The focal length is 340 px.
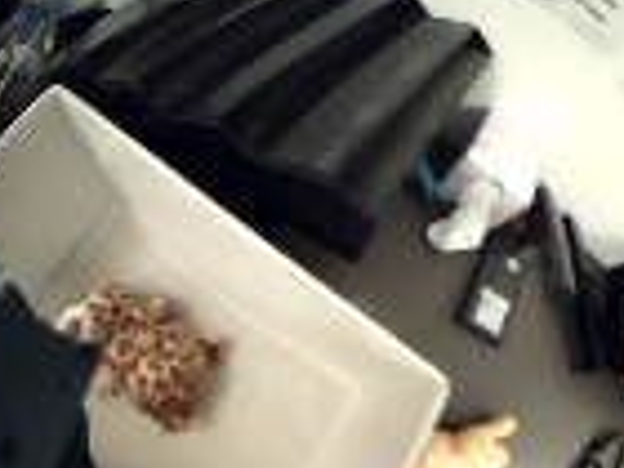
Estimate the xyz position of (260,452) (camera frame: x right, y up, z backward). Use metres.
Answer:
(-0.070, -0.223, -0.322)

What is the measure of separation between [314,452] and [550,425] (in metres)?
0.39

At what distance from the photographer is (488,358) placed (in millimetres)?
431

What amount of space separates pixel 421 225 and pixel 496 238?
0.441 feet

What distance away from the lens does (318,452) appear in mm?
328

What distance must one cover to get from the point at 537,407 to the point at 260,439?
42.0cm

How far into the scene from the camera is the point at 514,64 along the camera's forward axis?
0.45 metres

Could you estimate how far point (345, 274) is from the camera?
0.46 meters

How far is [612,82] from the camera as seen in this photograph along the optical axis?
13.57 inches

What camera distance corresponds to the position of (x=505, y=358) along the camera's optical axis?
1.425ft

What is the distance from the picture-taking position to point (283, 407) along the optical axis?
1.140ft

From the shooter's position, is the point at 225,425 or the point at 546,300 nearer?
the point at 225,425

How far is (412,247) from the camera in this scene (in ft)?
1.64

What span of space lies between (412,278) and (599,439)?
0.47 metres

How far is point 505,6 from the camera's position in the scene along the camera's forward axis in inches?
15.30

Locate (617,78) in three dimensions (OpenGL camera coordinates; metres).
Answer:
(0.397, 0.259, -0.336)

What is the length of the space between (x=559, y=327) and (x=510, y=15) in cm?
53.0

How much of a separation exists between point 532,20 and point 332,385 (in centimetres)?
55.9

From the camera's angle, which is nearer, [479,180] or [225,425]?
[225,425]

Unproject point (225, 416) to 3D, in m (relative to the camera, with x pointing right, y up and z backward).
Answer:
(-0.104, -0.183, -0.334)
